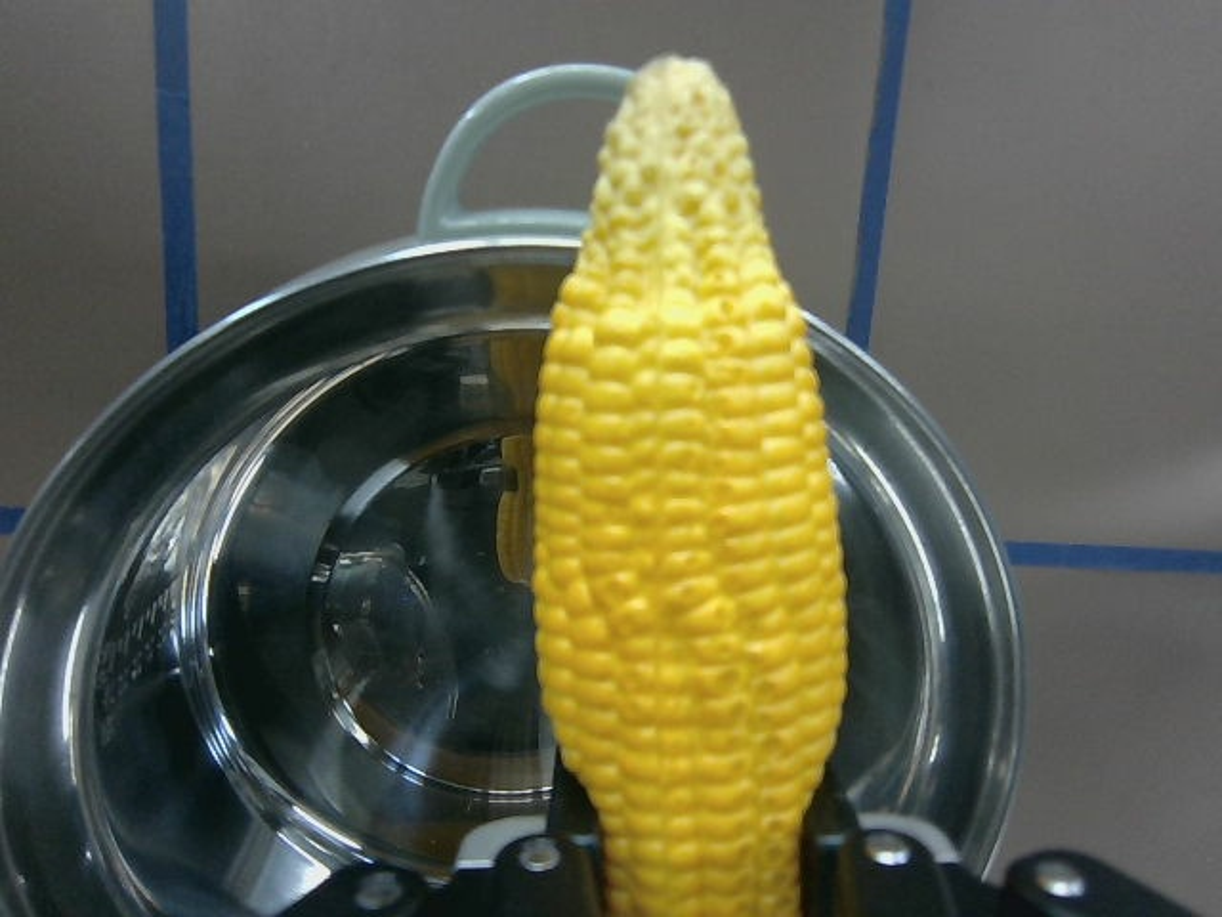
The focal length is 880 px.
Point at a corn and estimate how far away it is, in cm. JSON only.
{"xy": [688, 537], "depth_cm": 12.1}
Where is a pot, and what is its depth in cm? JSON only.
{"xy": [289, 633], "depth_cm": 28.2}
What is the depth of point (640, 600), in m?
0.123
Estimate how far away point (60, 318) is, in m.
0.290
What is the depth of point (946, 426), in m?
0.351
